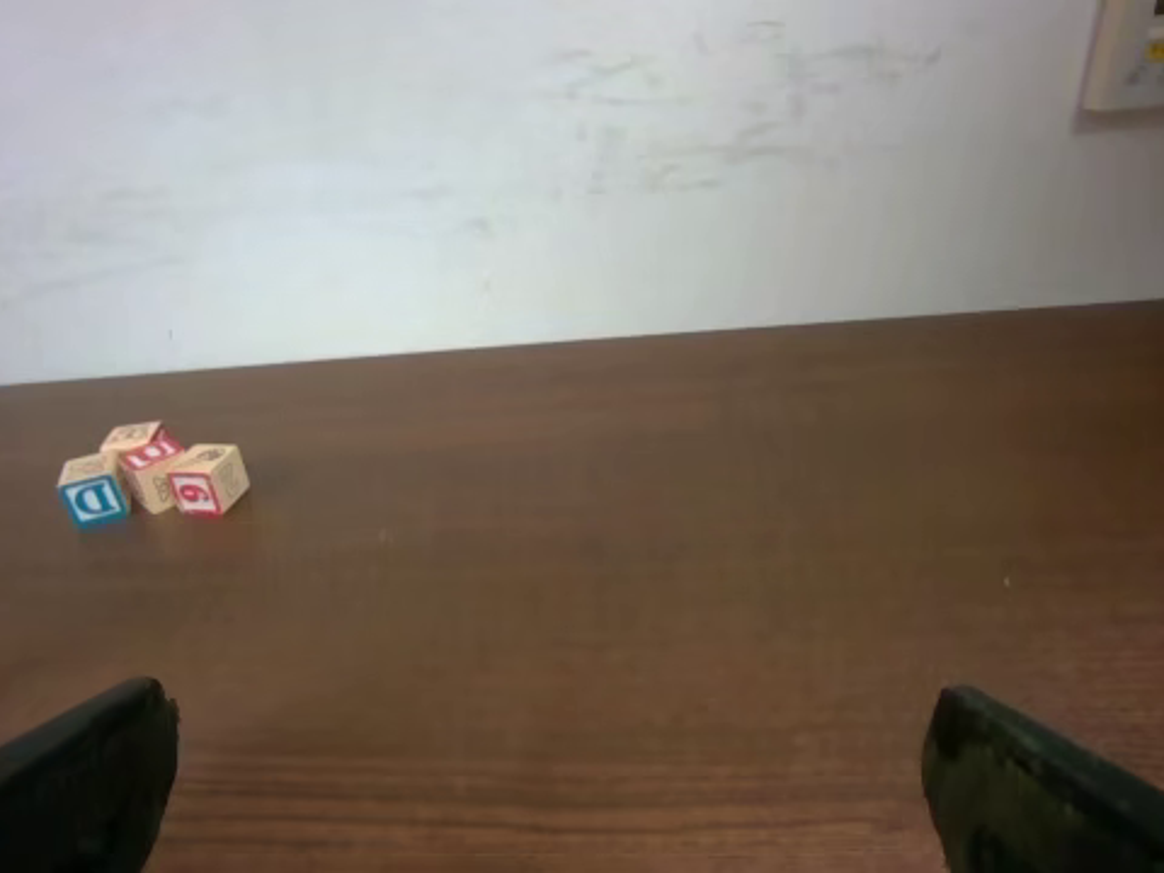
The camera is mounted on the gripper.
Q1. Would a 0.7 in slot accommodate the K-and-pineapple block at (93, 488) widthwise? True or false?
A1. false

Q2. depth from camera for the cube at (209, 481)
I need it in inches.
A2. Depth: 17 in.

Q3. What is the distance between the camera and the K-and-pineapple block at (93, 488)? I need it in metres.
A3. Approximately 0.45 m.

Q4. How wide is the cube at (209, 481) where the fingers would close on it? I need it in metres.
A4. Roughly 0.04 m.

